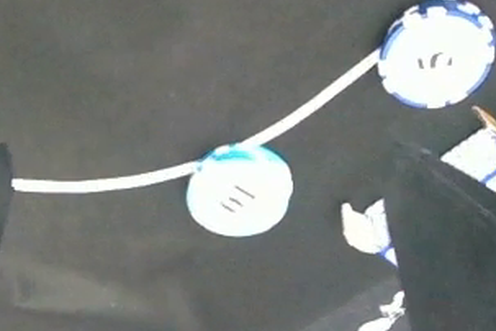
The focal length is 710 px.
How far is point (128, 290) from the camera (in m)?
0.329
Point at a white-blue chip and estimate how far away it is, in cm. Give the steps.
Position in the image: (441, 38)
Opposite edges: (380, 53), (495, 53)
Size in pixels = 495 - 380 = 115 px
True size: about 4.1 cm
Distance from the camera = focal length * true size / size in pixels = 710 * 4.1 / 115 = 25.3 cm
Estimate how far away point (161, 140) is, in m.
0.284
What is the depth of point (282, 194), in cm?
28.6
